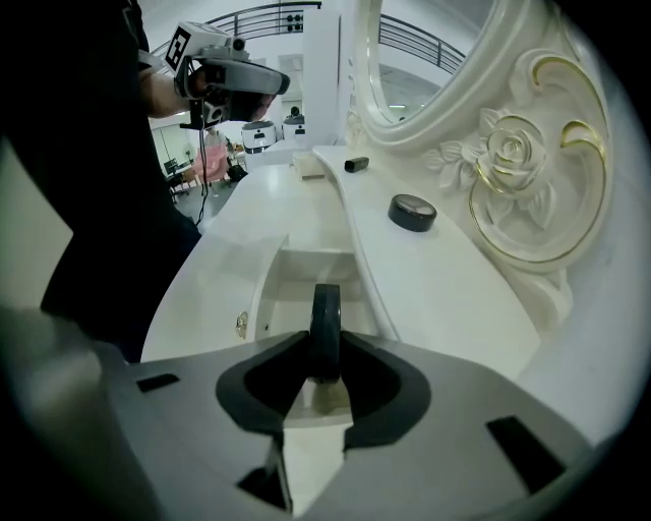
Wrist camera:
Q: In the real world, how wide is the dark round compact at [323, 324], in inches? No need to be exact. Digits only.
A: 1
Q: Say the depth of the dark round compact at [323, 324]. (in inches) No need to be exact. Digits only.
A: 4
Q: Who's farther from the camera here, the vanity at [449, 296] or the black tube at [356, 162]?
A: black tube
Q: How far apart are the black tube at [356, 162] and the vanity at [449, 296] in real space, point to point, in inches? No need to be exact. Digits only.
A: 10
